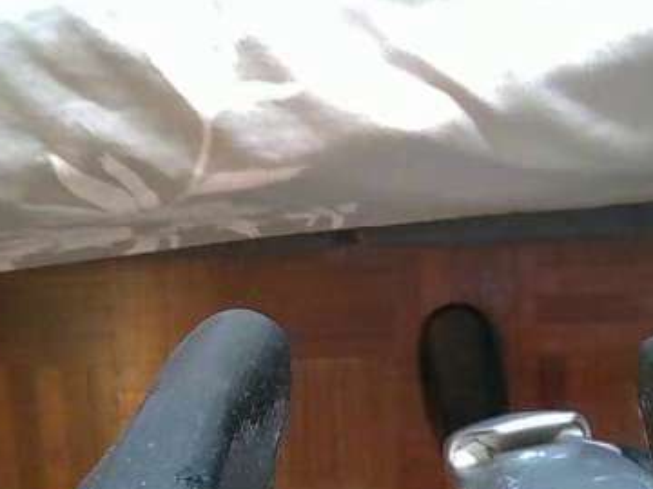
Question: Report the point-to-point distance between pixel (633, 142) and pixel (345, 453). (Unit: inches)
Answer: 20.0 in

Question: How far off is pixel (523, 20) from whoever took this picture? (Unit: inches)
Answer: 8.6 in

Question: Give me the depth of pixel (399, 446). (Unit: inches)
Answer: 26.3 in

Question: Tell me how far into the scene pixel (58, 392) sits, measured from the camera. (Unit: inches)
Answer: 28.5 in

